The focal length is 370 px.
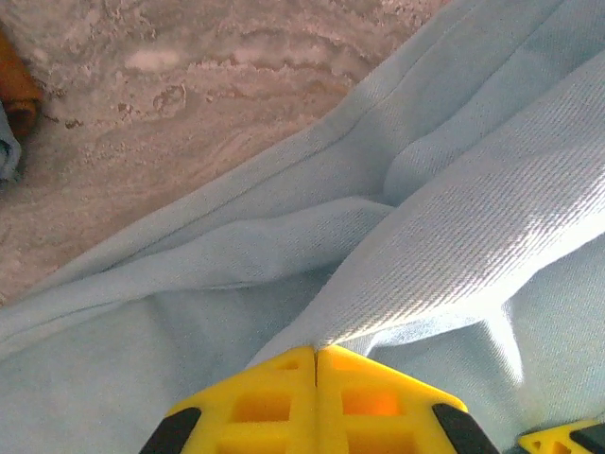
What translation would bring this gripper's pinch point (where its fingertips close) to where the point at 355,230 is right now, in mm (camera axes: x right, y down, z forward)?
(23, -34, 90)

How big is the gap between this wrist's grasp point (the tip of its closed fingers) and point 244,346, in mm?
133

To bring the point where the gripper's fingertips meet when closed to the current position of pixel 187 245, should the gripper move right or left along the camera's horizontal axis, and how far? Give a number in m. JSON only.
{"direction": "left", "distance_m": 0.070}

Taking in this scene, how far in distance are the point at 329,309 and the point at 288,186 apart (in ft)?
0.42

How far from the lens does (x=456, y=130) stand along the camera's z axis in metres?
0.18

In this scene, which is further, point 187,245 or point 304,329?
point 187,245

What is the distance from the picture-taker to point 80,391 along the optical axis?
22.9 centimetres

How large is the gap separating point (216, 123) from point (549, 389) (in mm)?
240

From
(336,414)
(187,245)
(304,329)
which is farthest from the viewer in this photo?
(187,245)

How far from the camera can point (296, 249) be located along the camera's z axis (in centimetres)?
19.2

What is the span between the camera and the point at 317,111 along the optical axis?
213 mm

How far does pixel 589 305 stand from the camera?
7.69 inches

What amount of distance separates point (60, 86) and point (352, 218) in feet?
0.64

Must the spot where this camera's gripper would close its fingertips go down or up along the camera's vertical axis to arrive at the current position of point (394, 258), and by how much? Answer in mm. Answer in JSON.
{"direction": "up", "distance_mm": 27}

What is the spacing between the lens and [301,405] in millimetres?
64

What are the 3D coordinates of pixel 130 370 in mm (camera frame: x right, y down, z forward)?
(-108, 87, 225)

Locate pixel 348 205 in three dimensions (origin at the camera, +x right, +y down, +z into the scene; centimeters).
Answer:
(2.1, -1.1, 18.7)

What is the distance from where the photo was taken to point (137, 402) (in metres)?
0.23

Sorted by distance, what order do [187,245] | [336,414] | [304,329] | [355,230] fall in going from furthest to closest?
[187,245] > [355,230] > [304,329] > [336,414]

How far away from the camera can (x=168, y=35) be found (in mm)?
216

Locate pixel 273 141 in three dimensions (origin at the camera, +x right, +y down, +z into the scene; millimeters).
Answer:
(-19, -50, 216)

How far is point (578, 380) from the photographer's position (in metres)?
0.20

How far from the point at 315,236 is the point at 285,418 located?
0.12 meters

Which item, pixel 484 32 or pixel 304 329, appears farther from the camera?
pixel 484 32

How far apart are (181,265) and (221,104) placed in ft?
0.32

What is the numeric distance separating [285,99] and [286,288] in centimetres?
10.9
